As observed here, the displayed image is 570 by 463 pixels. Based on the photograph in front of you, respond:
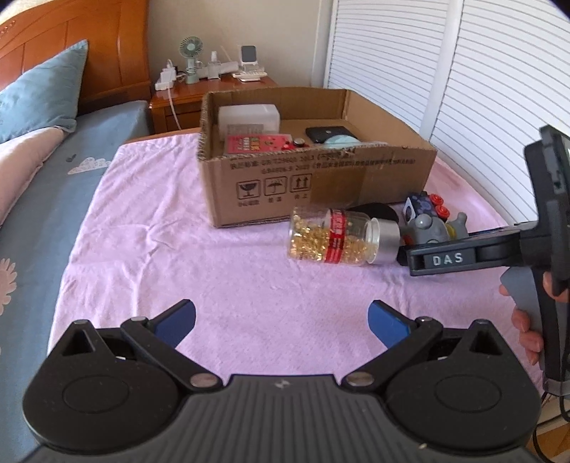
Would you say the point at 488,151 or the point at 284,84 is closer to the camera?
the point at 488,151

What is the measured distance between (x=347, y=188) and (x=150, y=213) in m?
0.210

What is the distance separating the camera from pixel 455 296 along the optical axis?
0.205 meters

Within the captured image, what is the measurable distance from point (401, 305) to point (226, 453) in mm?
198

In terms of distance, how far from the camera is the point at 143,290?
7.83 inches

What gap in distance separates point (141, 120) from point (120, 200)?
60.8cm

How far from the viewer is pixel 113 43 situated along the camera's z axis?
644 mm

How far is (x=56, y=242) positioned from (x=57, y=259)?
0.042 metres

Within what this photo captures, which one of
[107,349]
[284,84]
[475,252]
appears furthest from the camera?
[284,84]

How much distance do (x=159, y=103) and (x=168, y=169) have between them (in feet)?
2.001

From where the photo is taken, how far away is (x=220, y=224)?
24.6 centimetres

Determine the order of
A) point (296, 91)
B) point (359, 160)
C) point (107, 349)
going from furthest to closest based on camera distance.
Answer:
point (296, 91), point (359, 160), point (107, 349)

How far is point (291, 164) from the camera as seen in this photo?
0.218m

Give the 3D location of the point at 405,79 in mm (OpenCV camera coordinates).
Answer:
(396, -509, 664)

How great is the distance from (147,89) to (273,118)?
0.818 m

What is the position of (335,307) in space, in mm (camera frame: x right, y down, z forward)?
(41, 53, 199)

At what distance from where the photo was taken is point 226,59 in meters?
0.999

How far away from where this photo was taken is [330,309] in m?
0.197

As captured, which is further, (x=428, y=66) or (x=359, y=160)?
(x=428, y=66)

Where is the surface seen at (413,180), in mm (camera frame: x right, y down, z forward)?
(148, -66, 268)

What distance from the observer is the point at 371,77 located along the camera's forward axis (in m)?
0.831

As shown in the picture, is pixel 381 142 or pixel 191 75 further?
pixel 191 75

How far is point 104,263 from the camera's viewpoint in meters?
0.213
